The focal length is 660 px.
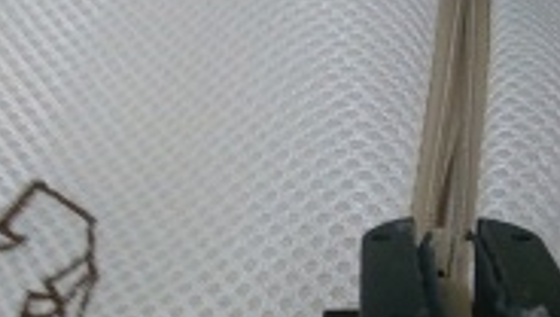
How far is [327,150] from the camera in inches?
6.72

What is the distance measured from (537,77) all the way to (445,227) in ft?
0.166

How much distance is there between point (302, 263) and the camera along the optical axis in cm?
15.6

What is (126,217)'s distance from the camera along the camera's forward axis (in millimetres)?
168

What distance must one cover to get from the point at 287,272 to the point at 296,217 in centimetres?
1.4

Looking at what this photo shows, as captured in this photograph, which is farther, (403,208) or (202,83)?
(202,83)

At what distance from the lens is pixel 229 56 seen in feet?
0.623

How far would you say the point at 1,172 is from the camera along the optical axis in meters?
0.178

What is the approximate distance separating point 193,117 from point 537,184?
9.0 cm

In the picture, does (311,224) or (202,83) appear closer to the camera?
(311,224)

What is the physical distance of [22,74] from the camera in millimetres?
194

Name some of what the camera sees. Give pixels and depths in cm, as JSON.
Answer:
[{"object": "zipper", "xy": [461, 92], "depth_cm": 16.9}]

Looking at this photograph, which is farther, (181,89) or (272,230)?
(181,89)

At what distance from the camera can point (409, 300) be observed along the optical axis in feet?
0.269

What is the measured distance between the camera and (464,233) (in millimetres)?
143

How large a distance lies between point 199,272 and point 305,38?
72 millimetres

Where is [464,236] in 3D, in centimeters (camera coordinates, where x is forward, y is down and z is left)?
(14.0, 1.7, -4.0)

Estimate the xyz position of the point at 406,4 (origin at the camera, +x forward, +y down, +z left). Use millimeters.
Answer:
(187, -43, -36)
